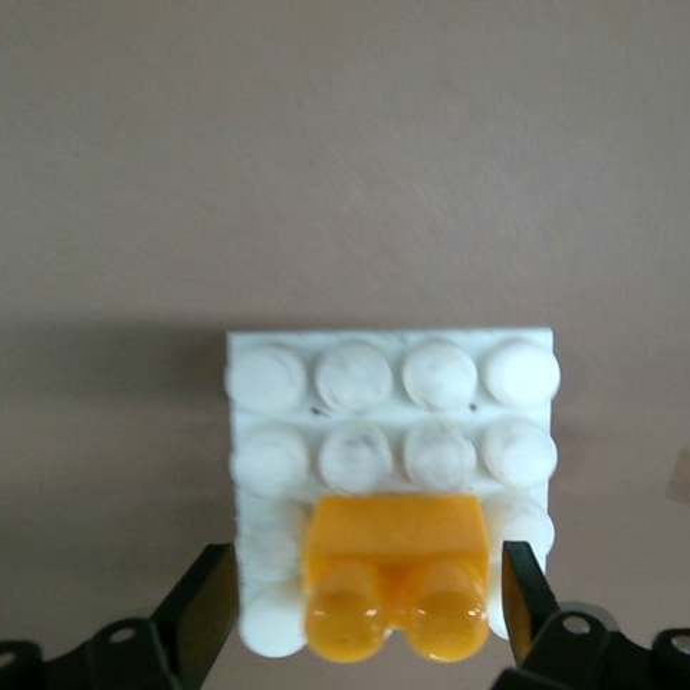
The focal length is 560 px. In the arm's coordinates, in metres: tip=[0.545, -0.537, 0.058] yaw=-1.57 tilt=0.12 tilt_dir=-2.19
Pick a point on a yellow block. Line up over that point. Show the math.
Yellow block: at (394, 567)
Going straight down, the gripper lands at: (367, 519)
Gap right in the picture ≈ 0.008 m
Gap up in the picture ≈ -0.009 m
Picture right, in the arm's axes = (cos(yaw), sin(yaw)) = (cos(-1.57), sin(-1.57)) = (0.001, -1.000)
Picture up, in the arm's axes = (-sin(yaw), cos(yaw)) = (1.000, 0.001)
Move = gap right * picture right + gap up * picture up = 0.008 * (0.001, -1.000) + (-0.009) * (1.000, 0.001) = (-0.009, -0.008) m
Goal = tip + move = (0.545, -0.537) + (-0.009, -0.008) = (0.536, -0.545) m
Distance to move = sqrt((-0.009)^2 + (-0.008)^2) = 0.012 m
Lined up before the move (within 0.02 m)? 0.012 < 0.02, so yes
